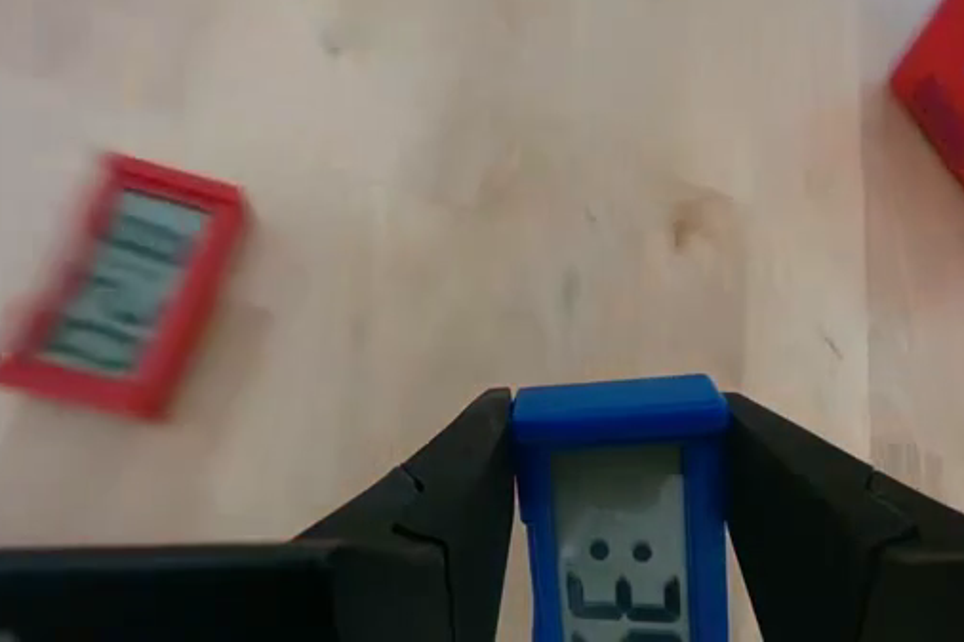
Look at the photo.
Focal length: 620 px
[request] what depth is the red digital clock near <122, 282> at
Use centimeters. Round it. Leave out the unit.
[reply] 15
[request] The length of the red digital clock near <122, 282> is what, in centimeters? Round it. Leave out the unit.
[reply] 6
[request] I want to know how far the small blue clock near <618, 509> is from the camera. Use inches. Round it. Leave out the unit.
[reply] 4
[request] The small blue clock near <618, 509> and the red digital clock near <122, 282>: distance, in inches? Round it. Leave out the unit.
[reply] 5
